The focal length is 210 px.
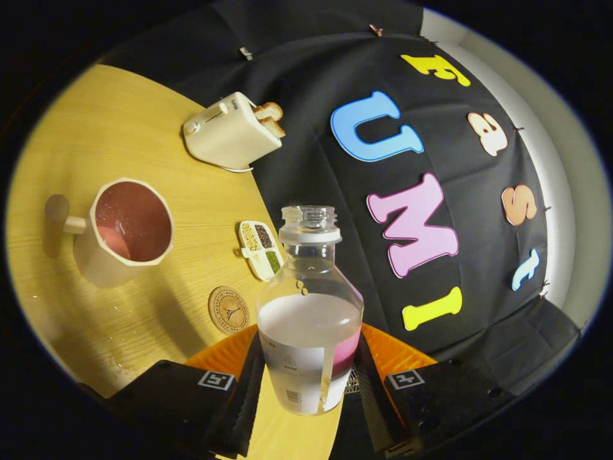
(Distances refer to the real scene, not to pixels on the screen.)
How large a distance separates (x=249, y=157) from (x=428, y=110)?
2.413 feet

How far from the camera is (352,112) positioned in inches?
25.85

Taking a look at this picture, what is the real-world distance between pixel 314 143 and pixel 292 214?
2.252ft

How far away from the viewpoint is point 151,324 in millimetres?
155

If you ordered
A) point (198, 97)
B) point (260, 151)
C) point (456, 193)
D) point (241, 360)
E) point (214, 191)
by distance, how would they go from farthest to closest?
point (198, 97), point (456, 193), point (260, 151), point (214, 191), point (241, 360)

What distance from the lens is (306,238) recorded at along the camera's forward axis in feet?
0.313

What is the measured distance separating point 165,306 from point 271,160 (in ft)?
2.170

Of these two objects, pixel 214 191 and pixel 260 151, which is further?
pixel 260 151

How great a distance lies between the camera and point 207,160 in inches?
16.91

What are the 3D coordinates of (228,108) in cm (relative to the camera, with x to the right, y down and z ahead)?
(-17.7, -31.4, 37.2)

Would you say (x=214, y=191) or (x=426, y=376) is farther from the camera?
(x=214, y=191)

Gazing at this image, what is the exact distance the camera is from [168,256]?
0.235 meters

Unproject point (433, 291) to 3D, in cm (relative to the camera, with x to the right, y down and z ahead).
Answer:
(48.9, 26.9, 67.1)

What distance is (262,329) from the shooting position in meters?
0.096

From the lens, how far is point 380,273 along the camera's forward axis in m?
0.696

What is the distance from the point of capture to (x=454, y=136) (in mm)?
603

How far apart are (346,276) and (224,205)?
0.495 m

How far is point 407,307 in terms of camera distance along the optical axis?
692 millimetres

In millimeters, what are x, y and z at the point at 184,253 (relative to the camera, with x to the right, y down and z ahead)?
(-176, 37, 263)

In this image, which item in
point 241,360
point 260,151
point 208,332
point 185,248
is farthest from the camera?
point 260,151

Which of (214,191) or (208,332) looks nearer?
(208,332)

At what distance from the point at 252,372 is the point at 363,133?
787 mm

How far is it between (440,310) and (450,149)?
0.743m
